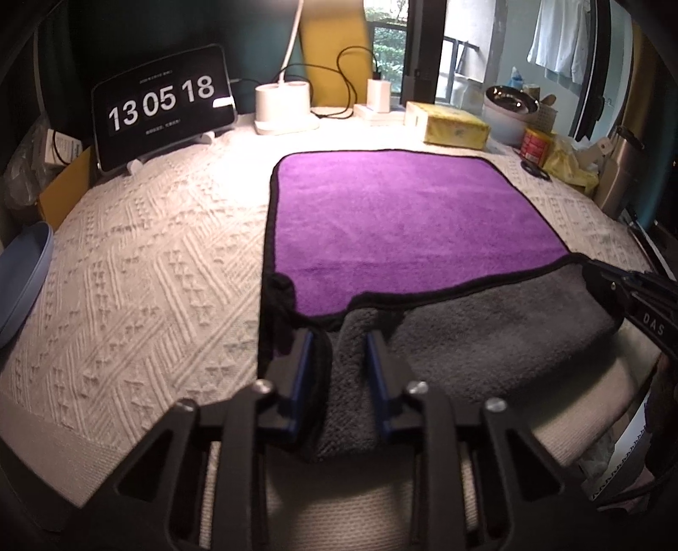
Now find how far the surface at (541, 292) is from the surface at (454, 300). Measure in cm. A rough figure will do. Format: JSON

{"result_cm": 8}

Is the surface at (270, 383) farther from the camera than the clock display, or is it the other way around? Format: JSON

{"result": "clock display"}

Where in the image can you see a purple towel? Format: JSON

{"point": [403, 221]}

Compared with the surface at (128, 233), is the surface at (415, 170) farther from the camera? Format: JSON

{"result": true}

